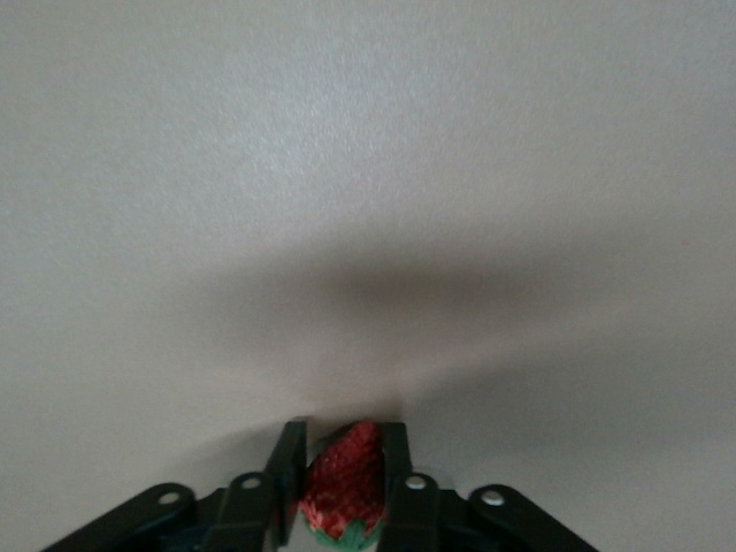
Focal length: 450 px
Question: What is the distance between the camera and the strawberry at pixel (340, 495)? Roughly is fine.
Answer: about 5 in

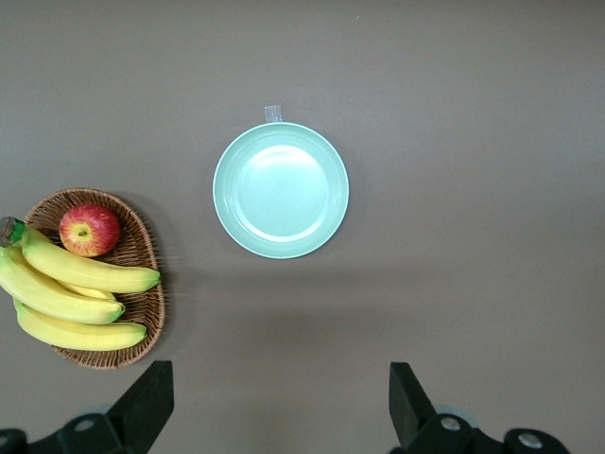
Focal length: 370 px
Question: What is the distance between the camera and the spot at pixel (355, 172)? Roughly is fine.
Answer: about 22 in

